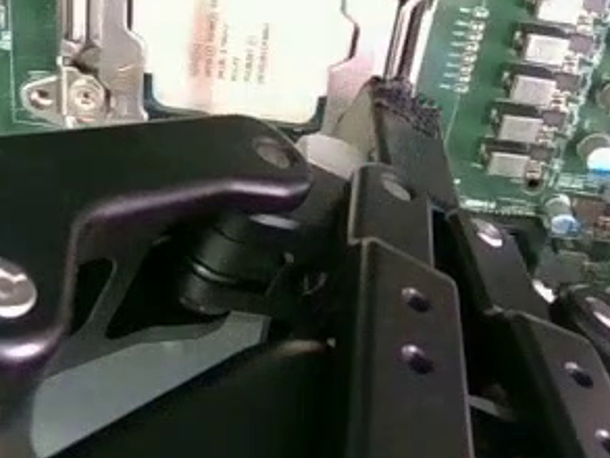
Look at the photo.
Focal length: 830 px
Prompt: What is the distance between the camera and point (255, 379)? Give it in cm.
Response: 8 cm

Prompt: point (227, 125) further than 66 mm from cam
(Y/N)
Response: Y

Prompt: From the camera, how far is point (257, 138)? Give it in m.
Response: 0.12 m

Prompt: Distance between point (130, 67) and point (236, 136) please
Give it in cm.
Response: 8 cm

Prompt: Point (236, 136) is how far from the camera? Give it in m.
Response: 0.12 m

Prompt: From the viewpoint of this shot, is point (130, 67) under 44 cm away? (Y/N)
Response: Y

